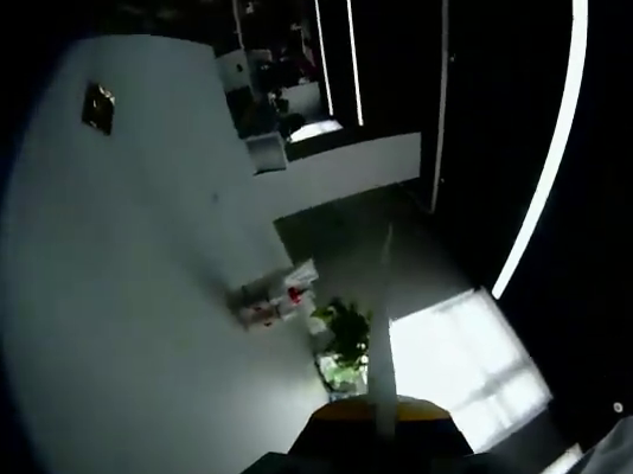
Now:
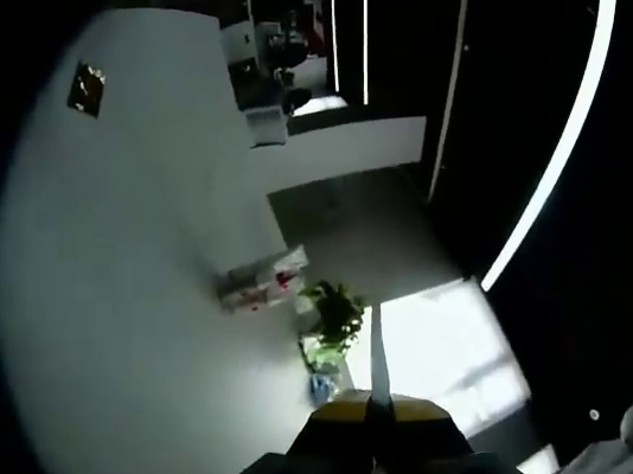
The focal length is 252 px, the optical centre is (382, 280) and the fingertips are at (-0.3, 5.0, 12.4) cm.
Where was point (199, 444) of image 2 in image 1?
[214, 453]
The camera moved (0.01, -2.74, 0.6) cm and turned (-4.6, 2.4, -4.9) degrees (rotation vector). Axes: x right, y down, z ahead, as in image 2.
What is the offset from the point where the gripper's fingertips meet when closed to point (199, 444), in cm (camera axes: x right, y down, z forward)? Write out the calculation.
Same point in image 1: (214, 453)
Lens distortion: too large to triangulate
Estimated depth ≈ 19.0 cm
Right of the camera ≈ -21.8 cm
Down from the camera ≈ 19.5 cm
Offset = (right, down, depth) - fingertips = (-21.8, 19.5, 19.0) - (-0.3, 5.0, 12.4) = (-21.5, 14.5, 6.6) cm
Between the fingers? no
